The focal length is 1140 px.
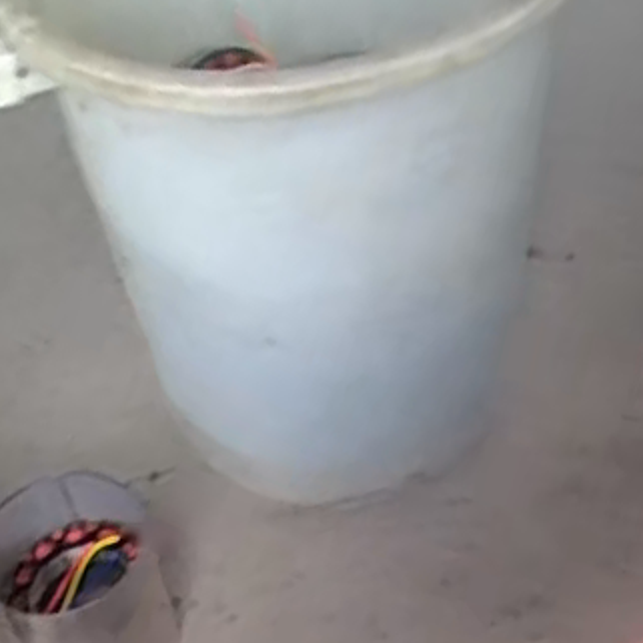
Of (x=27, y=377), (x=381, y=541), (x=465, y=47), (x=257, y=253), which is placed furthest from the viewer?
(x=27, y=377)

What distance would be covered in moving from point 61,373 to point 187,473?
0.24m

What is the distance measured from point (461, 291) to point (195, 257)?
0.22m

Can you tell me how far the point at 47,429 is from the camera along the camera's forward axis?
1174 mm

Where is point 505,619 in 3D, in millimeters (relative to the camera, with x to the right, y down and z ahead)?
(149, 241, 939)

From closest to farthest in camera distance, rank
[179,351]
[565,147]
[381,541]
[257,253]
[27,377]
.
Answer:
[257,253]
[179,351]
[381,541]
[27,377]
[565,147]

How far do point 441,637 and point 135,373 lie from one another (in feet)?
1.40

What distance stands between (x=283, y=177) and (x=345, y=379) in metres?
0.23

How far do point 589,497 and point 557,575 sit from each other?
0.245 feet

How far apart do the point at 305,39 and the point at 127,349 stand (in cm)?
36.6

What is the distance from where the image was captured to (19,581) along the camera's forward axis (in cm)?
88.8

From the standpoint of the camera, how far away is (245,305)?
800 mm

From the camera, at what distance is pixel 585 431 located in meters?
1.03

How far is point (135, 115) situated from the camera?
0.68 meters

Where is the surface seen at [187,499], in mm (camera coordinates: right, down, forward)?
(-118, 156, 1002)

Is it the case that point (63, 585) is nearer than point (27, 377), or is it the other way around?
point (63, 585)

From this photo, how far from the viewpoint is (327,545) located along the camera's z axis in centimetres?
98.7

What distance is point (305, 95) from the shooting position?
638mm

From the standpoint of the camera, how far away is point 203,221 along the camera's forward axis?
2.427 feet

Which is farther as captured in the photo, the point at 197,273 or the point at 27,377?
the point at 27,377

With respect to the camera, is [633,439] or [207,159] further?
[633,439]

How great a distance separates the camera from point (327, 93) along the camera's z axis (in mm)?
635

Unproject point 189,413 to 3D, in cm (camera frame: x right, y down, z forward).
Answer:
(-11.3, 7.8, 96.7)
